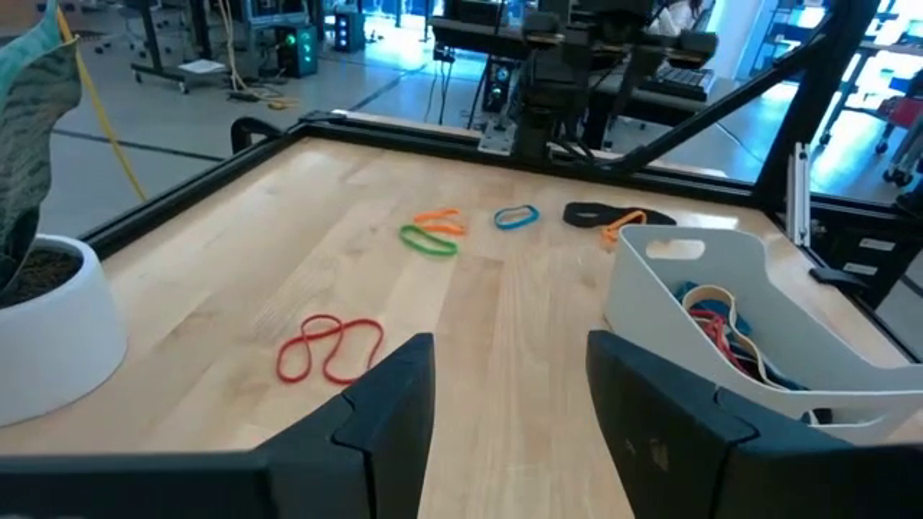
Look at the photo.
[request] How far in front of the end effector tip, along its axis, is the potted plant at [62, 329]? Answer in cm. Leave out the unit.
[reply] 13.6
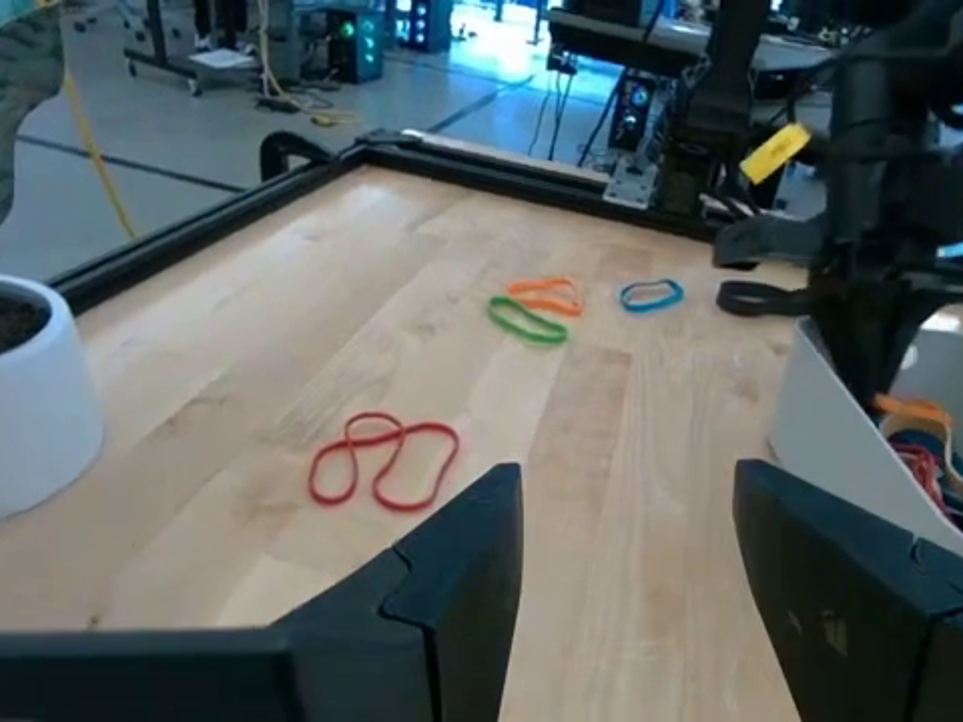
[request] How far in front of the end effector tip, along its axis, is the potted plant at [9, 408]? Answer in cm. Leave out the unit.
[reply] 13.9
